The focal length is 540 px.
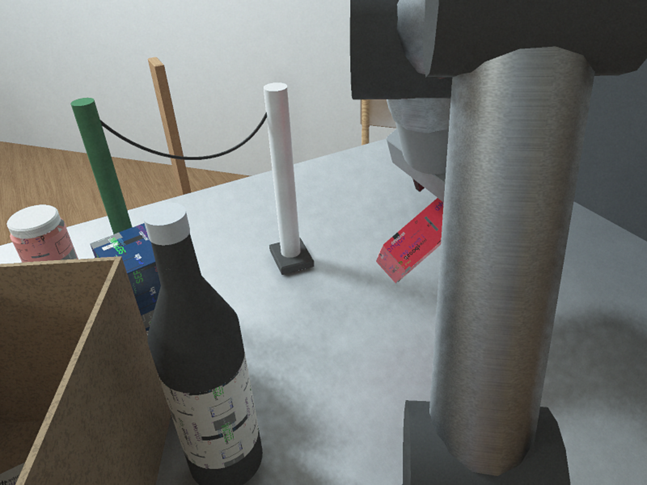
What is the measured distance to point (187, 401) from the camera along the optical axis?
1.468ft

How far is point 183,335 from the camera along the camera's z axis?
414mm

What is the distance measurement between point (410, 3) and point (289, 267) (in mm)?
505

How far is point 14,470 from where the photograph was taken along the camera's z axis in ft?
1.812

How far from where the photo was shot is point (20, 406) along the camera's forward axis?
586mm

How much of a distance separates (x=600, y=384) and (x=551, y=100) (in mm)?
466

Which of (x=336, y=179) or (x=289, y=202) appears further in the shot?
(x=336, y=179)

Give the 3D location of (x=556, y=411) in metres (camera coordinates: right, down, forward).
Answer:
(0.255, 0.185, 0.587)

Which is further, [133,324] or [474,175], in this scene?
[133,324]

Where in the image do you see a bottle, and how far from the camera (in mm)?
(200,359), 421 mm

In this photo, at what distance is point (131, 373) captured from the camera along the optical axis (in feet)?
1.599

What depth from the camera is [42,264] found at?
1.561 feet

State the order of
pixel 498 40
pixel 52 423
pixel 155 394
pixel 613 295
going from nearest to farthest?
pixel 498 40
pixel 52 423
pixel 155 394
pixel 613 295

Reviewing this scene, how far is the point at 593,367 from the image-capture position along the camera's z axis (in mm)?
635

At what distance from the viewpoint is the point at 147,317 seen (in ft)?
1.821

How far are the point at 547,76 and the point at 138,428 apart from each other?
446 millimetres

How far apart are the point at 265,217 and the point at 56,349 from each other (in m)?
0.453

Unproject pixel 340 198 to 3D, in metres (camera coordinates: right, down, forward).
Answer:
(0.030, -0.080, 0.971)
